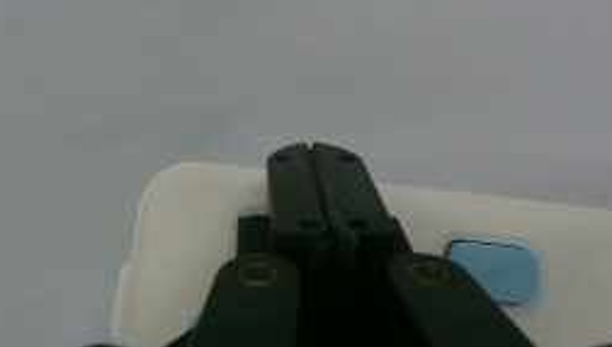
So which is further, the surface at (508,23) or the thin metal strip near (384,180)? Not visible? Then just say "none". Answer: none
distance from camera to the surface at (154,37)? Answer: 14.7 centimeters.
